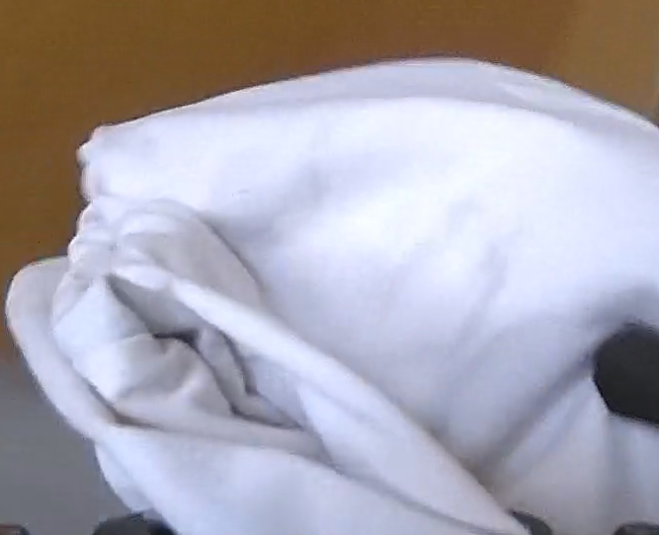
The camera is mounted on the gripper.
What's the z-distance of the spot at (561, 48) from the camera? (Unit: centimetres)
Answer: 41.8 centimeters
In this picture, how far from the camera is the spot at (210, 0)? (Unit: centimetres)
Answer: 34.8 centimeters
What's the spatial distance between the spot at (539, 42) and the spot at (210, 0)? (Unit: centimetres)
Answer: 19.5 centimeters
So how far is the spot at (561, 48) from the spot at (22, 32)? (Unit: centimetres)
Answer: 30.5 centimeters
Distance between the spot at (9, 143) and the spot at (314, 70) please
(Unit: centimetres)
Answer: 16.3 centimeters
